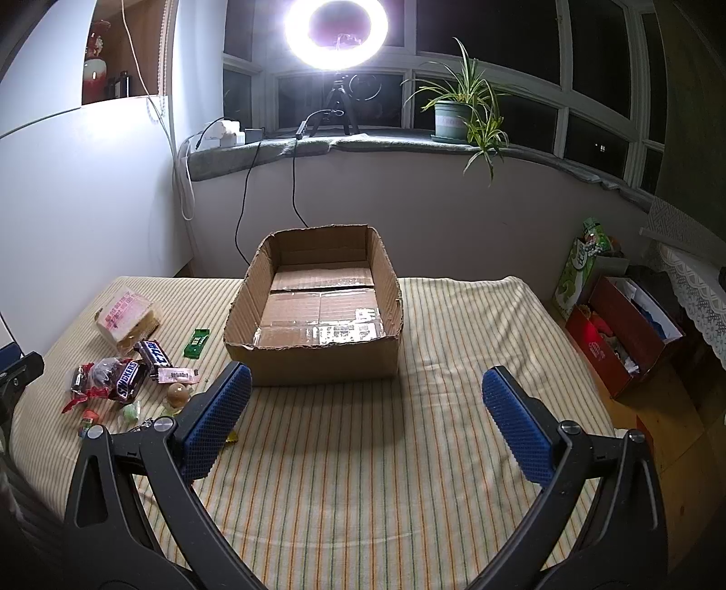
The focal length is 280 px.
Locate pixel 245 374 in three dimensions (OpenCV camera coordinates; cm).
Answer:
(-4.8, 3.5, 10.2)

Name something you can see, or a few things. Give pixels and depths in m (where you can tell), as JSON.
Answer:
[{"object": "potted plant", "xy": [458, 113], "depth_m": 0.565}, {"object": "cardboard box", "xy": [313, 358], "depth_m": 0.232}, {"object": "ring light", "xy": [336, 32]}]

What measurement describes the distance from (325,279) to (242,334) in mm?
167

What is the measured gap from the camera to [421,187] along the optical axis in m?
0.64

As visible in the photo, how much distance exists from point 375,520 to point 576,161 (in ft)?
6.02

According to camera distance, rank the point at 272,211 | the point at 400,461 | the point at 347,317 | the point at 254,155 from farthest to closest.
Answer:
1. the point at 272,211
2. the point at 254,155
3. the point at 347,317
4. the point at 400,461

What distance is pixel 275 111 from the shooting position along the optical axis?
3.872ft

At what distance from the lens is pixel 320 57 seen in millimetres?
561

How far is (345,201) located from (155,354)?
1.769ft

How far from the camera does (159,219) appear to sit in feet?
1.94

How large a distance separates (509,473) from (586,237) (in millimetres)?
748

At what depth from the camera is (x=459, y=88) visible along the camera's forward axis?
1.873 ft

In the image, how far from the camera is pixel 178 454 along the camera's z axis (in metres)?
0.05

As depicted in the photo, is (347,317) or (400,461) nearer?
(400,461)

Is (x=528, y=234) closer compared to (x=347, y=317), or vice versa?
(x=347, y=317)

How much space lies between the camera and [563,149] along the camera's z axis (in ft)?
3.72

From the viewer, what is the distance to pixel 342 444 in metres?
0.21

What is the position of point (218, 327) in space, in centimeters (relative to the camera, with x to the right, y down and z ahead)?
(-19.3, 5.4, 33.1)
